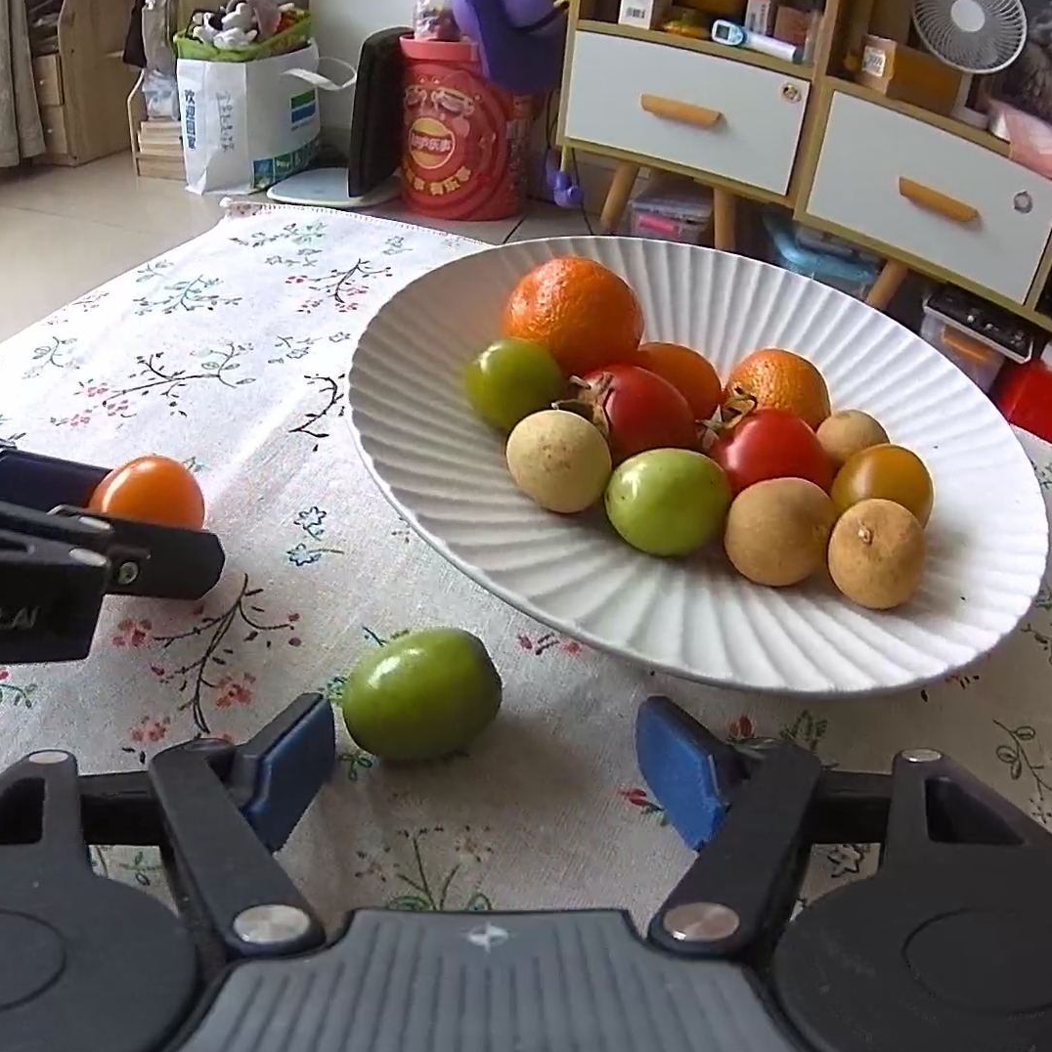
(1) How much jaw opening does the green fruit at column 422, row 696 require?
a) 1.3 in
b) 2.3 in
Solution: a
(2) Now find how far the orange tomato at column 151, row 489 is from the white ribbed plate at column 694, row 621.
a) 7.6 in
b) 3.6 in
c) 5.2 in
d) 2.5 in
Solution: c
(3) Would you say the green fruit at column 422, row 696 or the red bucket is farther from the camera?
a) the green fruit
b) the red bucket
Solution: b
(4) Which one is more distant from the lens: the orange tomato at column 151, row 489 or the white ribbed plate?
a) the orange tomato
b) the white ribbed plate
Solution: a
